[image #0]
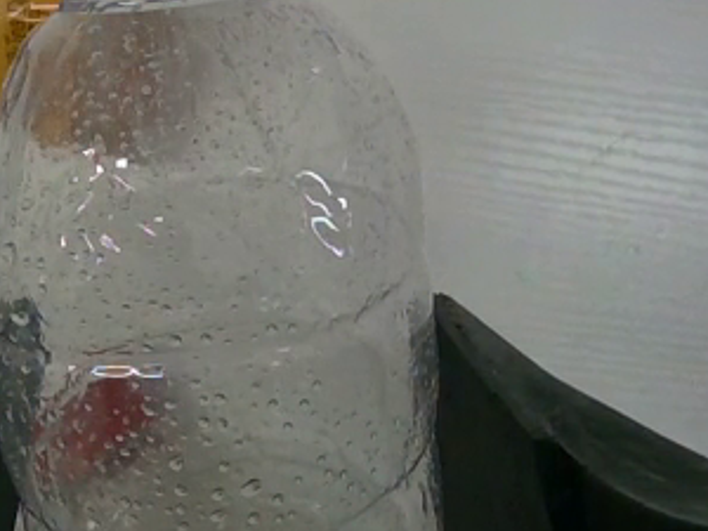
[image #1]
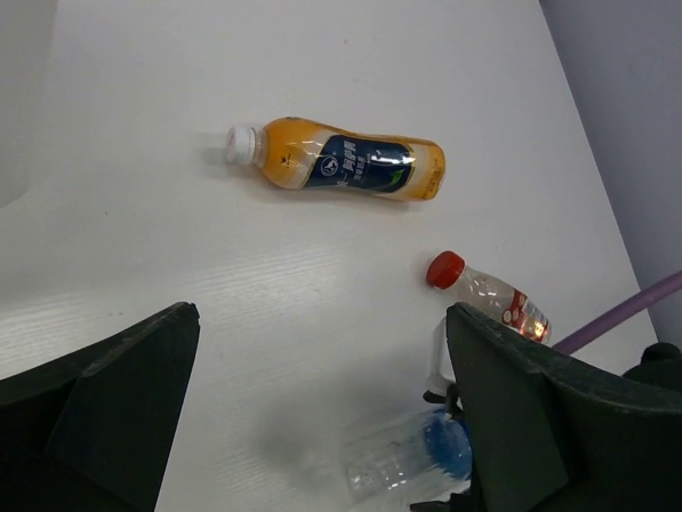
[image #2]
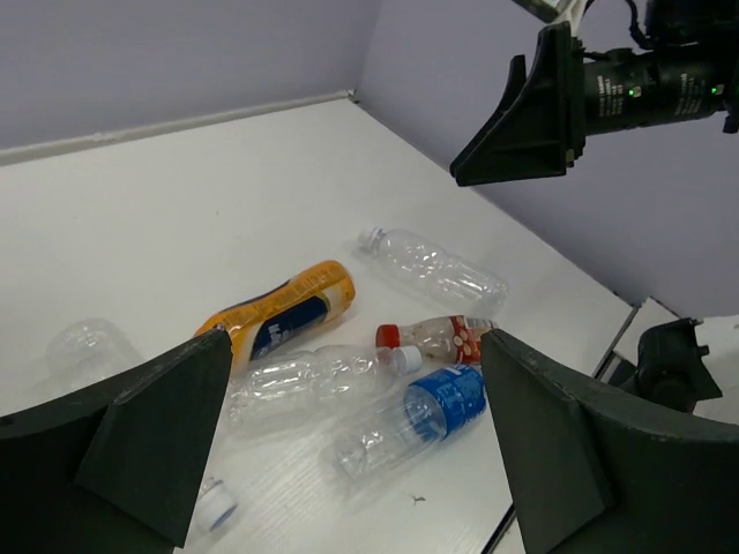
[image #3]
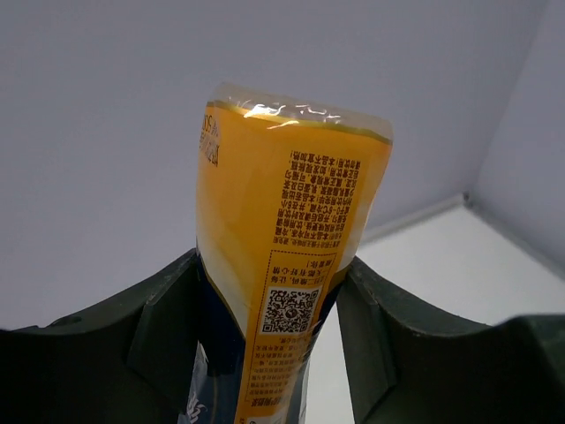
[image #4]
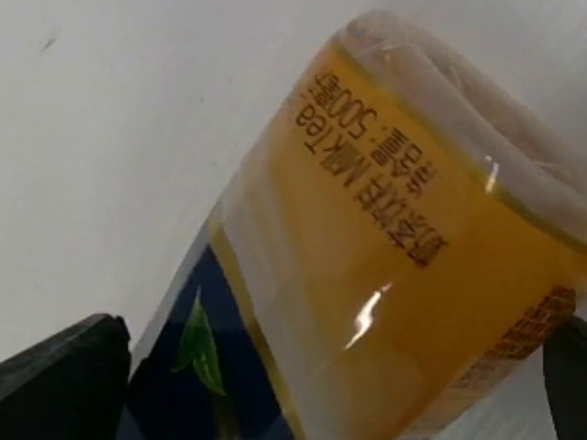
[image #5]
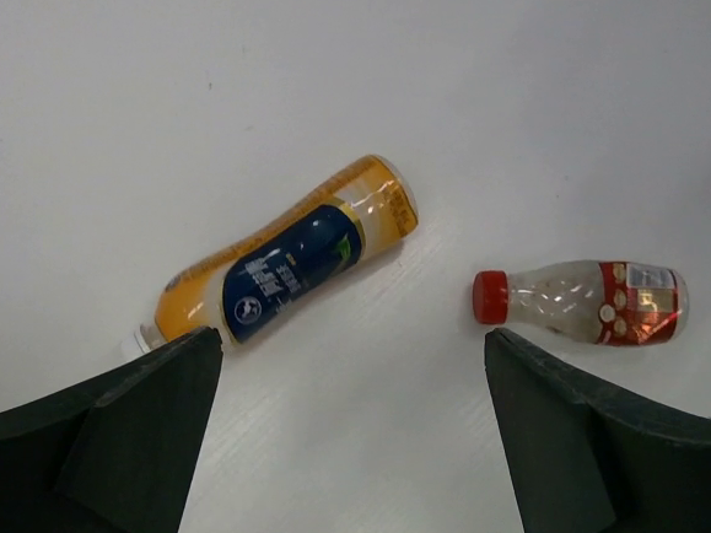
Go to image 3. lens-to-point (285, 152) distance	3.2 inches
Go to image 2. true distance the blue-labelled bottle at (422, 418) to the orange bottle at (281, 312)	7.2 inches
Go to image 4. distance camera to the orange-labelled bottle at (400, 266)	4.2 inches
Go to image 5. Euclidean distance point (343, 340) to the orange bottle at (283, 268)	3.2 inches
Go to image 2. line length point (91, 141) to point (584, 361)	30.4 inches
